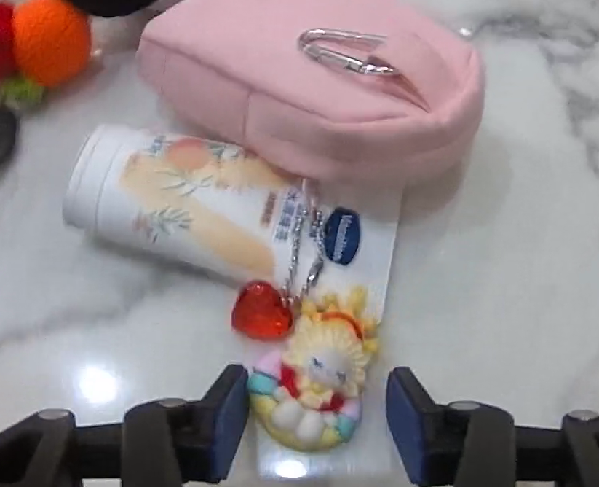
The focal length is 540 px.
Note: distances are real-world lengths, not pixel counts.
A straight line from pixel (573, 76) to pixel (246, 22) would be 15.7 centimetres long.
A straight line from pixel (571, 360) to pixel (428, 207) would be 7.7 centimetres long.
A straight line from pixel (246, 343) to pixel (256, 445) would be 3.4 centimetres long.
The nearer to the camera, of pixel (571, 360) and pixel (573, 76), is pixel (571, 360).
